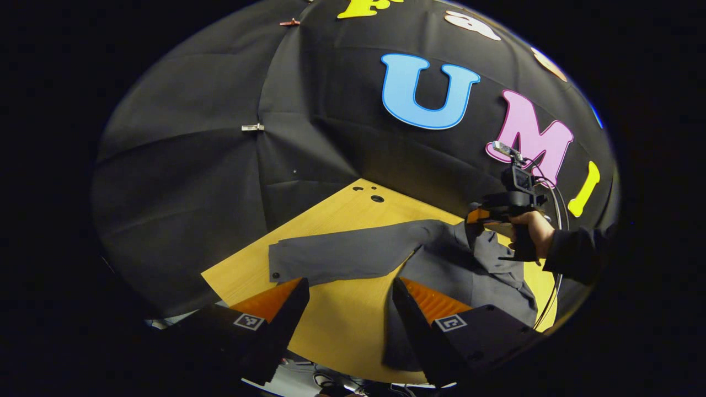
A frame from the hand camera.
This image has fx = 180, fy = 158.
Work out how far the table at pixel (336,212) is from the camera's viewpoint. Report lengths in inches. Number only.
21.2

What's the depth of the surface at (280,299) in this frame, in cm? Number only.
10.6

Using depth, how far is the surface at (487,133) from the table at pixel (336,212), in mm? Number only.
588

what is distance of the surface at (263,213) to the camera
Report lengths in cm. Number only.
75.7

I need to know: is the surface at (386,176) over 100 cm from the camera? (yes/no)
No

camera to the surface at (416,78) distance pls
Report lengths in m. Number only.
0.418

